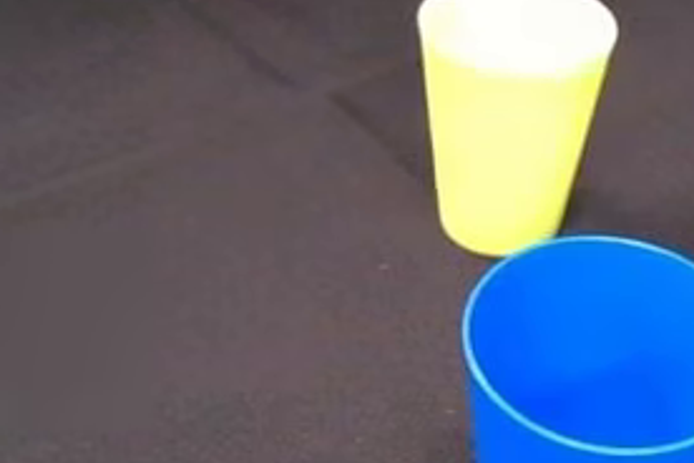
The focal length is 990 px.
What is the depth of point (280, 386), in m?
0.299
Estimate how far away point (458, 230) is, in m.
0.350
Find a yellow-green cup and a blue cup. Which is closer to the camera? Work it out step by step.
Yellow-green cup: pixel (534, 39), depth ≈ 34.8 cm
Blue cup: pixel (612, 358), depth ≈ 25.3 cm
Comparison: 25.3 < 34.8
Answer: blue cup
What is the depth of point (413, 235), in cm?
35.8
